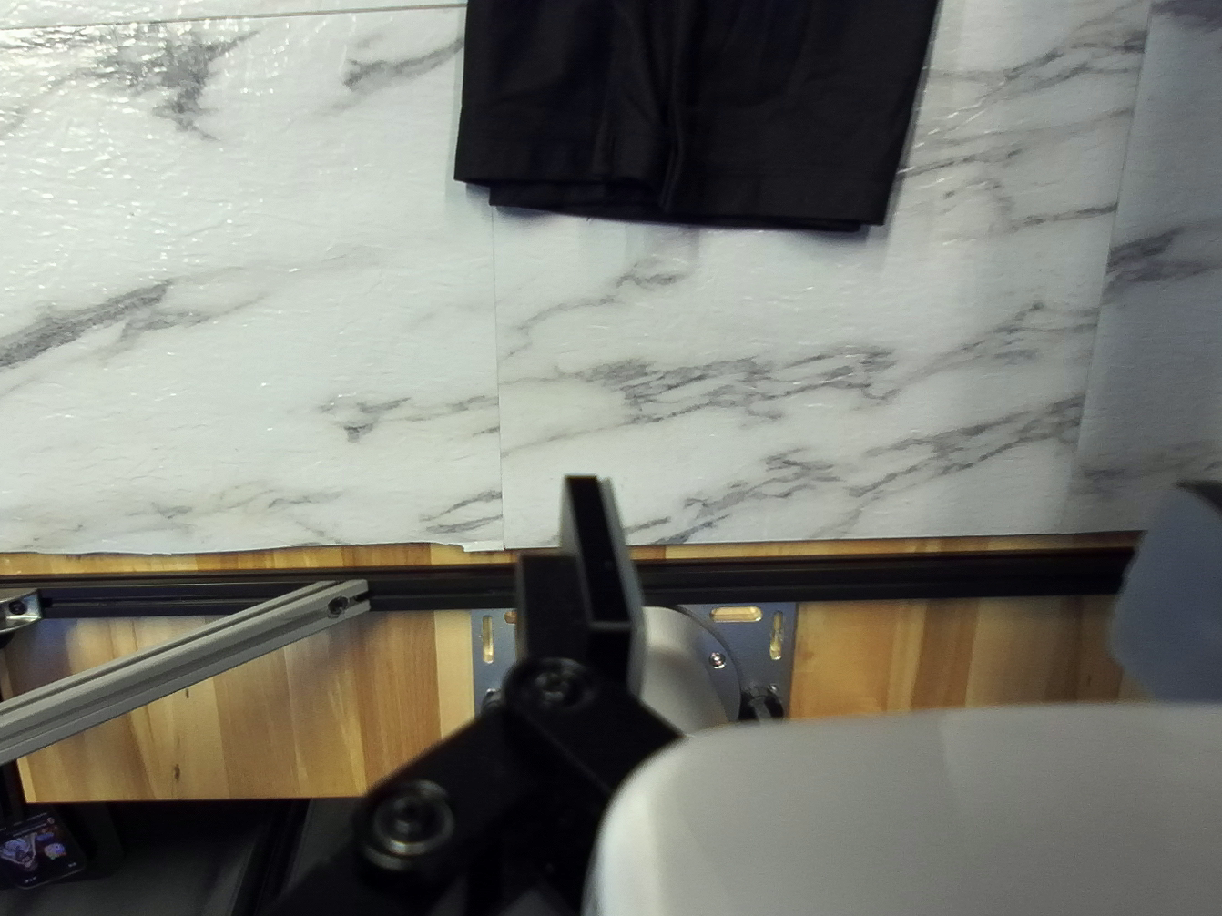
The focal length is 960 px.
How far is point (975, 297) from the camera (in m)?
0.486
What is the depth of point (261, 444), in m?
0.523
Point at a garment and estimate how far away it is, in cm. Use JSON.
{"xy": [659, 110], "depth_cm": 44.8}
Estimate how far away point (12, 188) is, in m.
0.481
